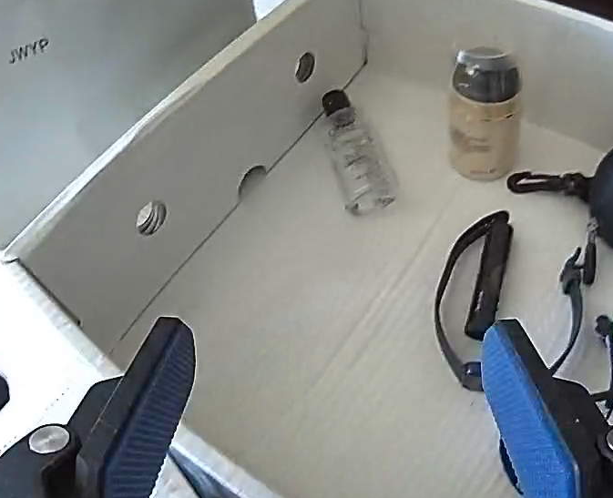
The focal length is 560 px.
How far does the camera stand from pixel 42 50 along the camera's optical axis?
0.984ft

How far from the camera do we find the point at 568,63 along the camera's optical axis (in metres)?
0.32

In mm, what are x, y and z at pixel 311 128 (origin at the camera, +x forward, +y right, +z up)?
(409, 3, 88)

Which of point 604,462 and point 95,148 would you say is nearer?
point 604,462

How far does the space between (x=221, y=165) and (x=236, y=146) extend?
16 mm

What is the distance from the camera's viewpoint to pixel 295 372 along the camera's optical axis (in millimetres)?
309

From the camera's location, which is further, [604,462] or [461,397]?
[461,397]

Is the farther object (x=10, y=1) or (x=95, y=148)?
(x=95, y=148)

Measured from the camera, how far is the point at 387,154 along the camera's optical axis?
15.11 inches

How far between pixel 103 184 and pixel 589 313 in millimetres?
277

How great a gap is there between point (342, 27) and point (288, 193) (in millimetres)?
128

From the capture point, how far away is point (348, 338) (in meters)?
0.32

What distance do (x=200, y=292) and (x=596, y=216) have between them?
0.24m

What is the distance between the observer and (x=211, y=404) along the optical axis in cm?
30.5

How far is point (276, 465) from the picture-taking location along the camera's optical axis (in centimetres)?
28.1

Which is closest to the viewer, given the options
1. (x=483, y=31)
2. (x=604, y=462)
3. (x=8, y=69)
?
(x=604, y=462)

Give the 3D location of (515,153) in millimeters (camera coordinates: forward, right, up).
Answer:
(348, 137, 61)

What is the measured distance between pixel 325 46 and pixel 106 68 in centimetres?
15.4

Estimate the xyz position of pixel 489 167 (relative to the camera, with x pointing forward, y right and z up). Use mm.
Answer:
(347, 118, 51)

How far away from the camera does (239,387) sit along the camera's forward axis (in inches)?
12.14

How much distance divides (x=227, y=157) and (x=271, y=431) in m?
0.17

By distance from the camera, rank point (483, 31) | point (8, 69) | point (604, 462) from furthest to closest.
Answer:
point (483, 31) > point (8, 69) > point (604, 462)

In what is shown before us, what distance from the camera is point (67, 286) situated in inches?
11.22
